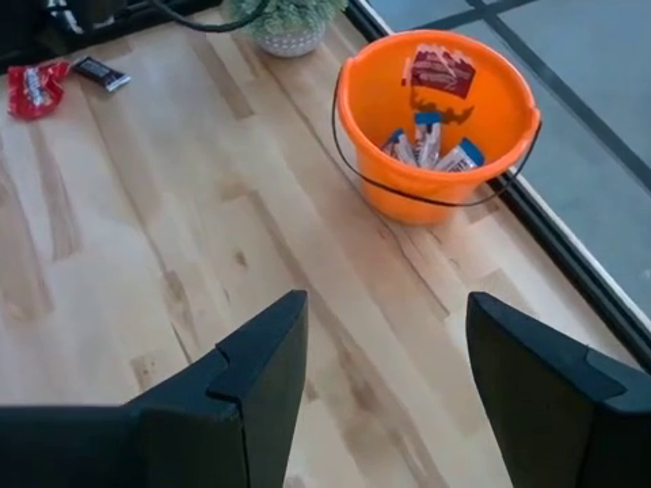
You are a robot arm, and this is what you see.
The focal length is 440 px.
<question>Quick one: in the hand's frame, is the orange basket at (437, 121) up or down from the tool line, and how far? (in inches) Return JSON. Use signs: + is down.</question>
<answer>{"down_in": -0.4}</answer>
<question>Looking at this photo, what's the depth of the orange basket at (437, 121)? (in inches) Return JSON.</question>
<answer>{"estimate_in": 18.0}</answer>
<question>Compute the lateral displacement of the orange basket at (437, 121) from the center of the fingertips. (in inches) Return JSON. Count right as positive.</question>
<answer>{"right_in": 2.9}</answer>
